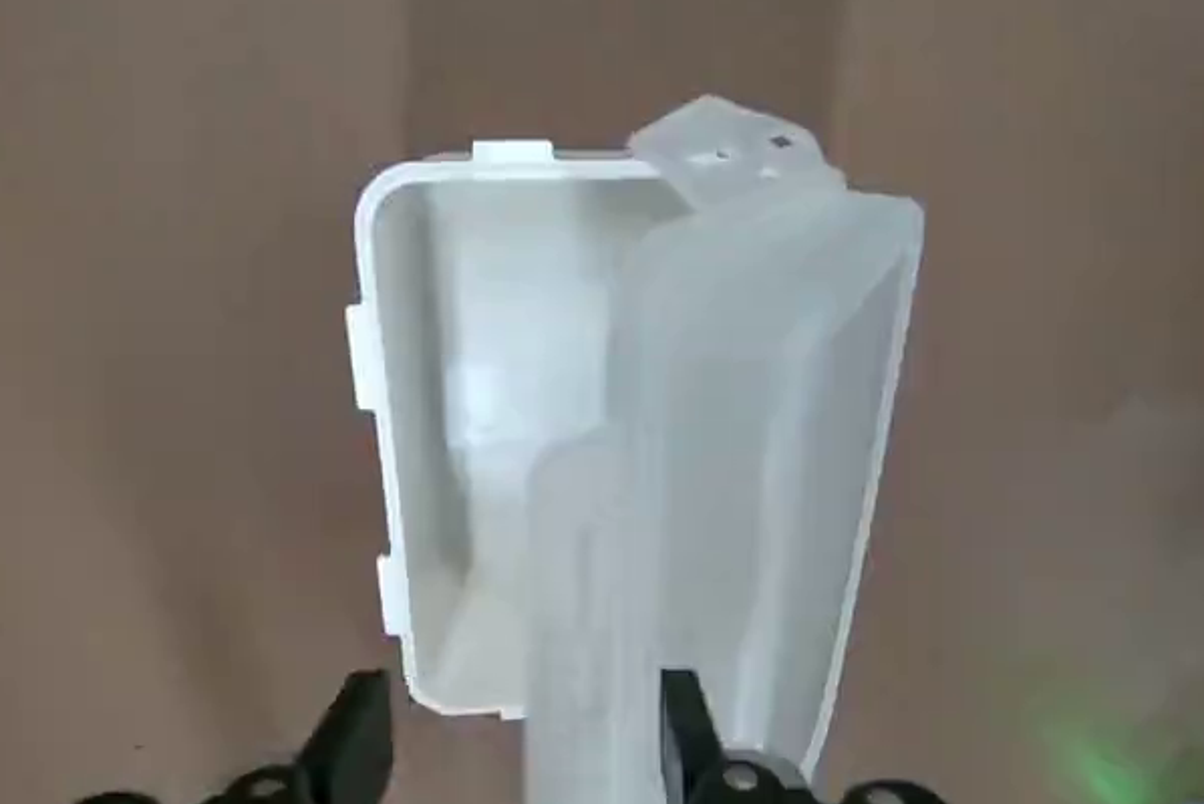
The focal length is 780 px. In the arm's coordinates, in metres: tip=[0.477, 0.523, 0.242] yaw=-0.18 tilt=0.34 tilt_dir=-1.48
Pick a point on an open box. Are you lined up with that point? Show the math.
Open box: pixel (452, 442)
Where the gripper would land: (507, 339)
Error right in the image ≈ -0.029 m
Error up in the image ≈ -0.049 m
Image right, in the arm's axes = (cos(yaw), sin(yaw)) = (cos(-0.18), sin(-0.18)) = (0.984, -0.179)
Image up, in the arm's axes = (-sin(yaw), cos(yaw)) = (0.179, 0.984)
Move = error right × image right + error up × image up = -0.029 × (0.984, -0.179) + (-0.049) × (0.179, 0.984) = (-0.037, -0.043) m
New position = tip + move = (0.477, 0.523) + (-0.037, -0.043) = (0.440, 0.480) m
Distance to move = √((-0.037)² + (-0.043)²) = 0.057 m
Lined up (within 0.02 m)? 0.057 ≥ 0.02, so no
